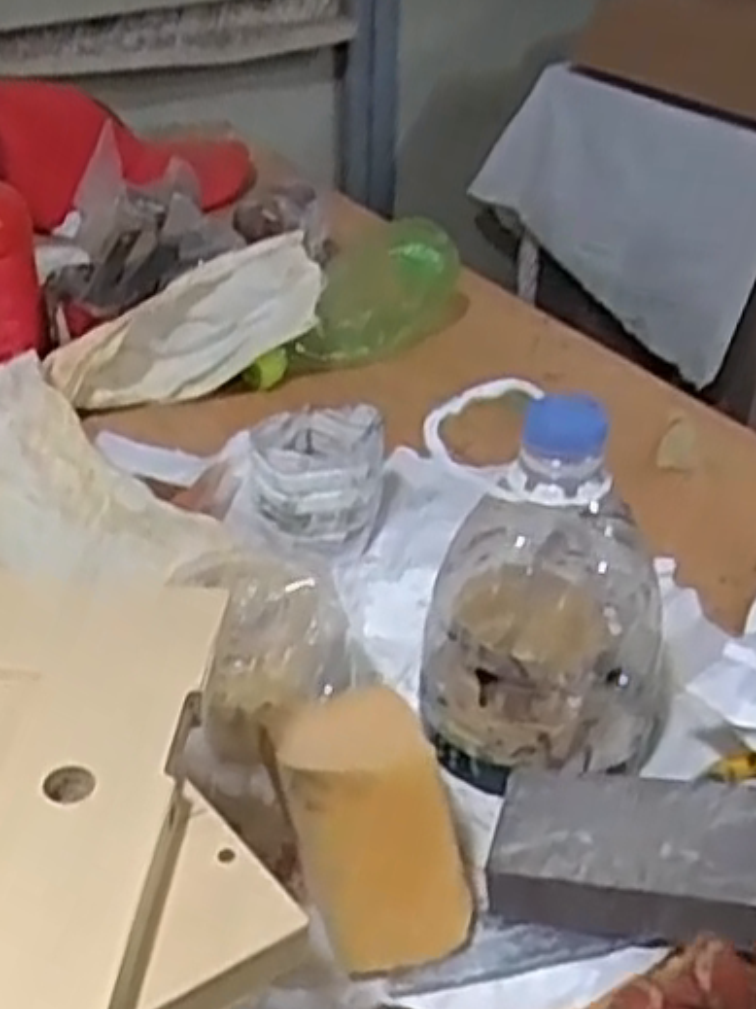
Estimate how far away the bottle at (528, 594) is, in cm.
53.6
